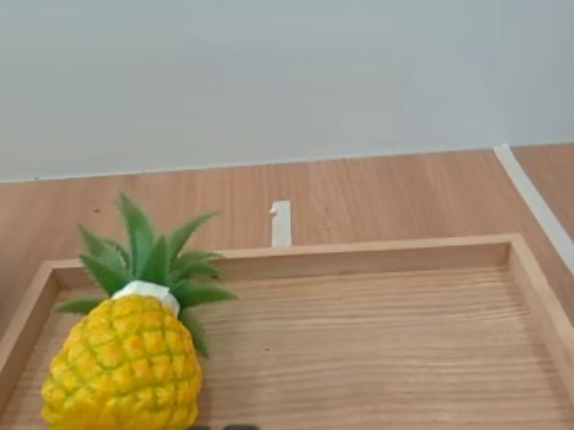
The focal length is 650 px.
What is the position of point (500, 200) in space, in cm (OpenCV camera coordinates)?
(13.8, -0.9, 41.8)

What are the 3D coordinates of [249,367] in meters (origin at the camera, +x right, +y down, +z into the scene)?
(-0.017, 0.071, 0.291)

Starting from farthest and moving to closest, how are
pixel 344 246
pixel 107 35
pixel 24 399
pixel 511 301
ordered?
pixel 107 35, pixel 344 246, pixel 511 301, pixel 24 399

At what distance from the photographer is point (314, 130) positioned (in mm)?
474

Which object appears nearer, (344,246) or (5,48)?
(344,246)

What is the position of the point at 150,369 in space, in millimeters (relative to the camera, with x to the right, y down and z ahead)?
(-48, 55, 223)

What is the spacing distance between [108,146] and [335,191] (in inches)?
6.75

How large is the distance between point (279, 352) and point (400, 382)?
58 mm

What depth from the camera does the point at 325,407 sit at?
10.50 inches

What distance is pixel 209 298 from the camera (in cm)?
29.0

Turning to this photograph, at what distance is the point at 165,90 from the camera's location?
45.9 centimetres

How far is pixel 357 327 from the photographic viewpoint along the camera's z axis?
0.309 meters

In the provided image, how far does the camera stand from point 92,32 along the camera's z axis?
438 millimetres

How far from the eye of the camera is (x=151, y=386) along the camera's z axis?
21.9cm

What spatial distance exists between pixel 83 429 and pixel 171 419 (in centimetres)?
3.0

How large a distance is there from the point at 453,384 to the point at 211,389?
0.106 metres

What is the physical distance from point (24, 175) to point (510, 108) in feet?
1.186

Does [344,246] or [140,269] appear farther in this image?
[344,246]

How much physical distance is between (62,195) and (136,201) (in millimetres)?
60

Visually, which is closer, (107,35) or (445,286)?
(445,286)

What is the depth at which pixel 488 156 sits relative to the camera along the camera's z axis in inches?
18.54

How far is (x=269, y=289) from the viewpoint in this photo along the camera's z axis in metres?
0.340

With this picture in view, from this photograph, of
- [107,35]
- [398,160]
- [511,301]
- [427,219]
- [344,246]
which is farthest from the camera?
[398,160]
